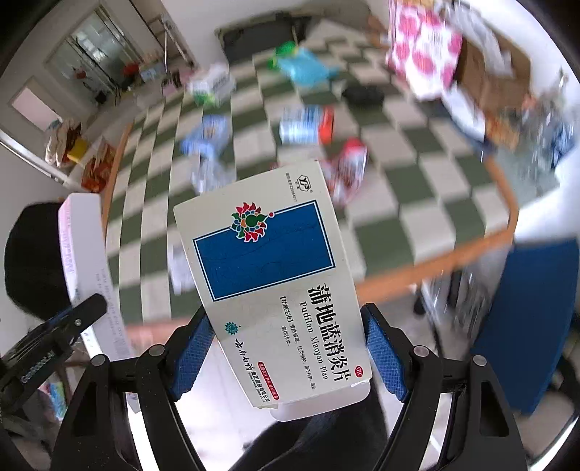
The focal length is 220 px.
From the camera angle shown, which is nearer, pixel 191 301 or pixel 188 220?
pixel 188 220

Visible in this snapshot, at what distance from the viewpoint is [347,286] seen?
0.326ft

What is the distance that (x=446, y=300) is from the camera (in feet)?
1.56

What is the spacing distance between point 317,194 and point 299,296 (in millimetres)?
47

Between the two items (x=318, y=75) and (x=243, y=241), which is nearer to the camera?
(x=243, y=241)

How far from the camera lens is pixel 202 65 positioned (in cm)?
94.9

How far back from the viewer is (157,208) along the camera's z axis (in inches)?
14.84

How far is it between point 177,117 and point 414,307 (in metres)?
1.14

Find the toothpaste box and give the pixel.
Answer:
[81,260]

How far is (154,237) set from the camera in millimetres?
359

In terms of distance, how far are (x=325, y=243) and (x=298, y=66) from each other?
0.48 meters

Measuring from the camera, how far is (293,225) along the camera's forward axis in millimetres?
97

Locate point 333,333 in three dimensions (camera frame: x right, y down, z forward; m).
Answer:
(0.022, 0.042, 0.101)

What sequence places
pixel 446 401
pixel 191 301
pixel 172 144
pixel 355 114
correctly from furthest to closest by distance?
pixel 446 401, pixel 172 144, pixel 355 114, pixel 191 301

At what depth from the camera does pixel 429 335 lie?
825 mm

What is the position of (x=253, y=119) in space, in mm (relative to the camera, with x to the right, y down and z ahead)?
(-69, -252, 389)

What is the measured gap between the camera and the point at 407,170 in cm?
29.6

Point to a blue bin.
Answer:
(525, 326)

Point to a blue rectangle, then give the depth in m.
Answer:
(268, 269), 0.098 m

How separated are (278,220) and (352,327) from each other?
0.06m
